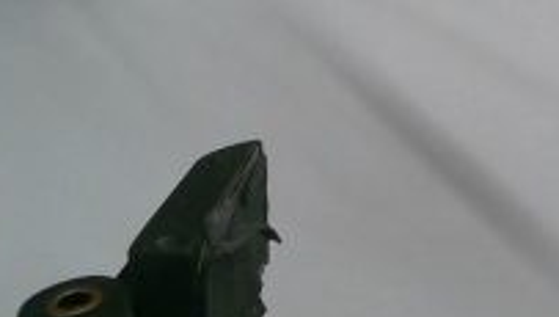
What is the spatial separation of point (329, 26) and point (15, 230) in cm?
16.3

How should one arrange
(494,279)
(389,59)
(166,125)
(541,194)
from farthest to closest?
(389,59) → (166,125) → (541,194) → (494,279)

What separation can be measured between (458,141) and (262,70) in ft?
0.309

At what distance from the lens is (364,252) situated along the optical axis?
0.728 feet

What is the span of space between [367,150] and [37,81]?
0.466 feet

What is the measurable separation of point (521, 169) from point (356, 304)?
96 mm

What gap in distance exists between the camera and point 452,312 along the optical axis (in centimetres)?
20.7

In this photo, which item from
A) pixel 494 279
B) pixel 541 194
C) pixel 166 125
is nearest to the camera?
pixel 494 279

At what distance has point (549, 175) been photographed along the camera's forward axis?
243mm

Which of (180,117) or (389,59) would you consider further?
(389,59)

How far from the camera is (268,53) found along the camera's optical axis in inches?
11.20

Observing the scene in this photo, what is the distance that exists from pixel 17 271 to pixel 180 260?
0.167 meters

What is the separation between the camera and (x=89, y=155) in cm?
24.7

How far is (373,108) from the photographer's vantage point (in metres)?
0.265

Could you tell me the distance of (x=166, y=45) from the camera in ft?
0.937

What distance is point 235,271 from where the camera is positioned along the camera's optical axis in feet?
0.274

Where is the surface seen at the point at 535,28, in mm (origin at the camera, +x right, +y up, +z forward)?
(136, 69, 302)

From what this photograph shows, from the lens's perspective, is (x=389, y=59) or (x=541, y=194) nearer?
(x=541, y=194)

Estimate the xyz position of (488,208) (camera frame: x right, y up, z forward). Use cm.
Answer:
(8.5, -2.0, 23.3)

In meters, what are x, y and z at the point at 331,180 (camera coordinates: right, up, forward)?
(0.022, -0.009, 0.241)

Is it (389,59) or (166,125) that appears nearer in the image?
(166,125)

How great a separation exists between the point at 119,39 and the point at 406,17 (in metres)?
0.139

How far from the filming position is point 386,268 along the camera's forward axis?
218 mm
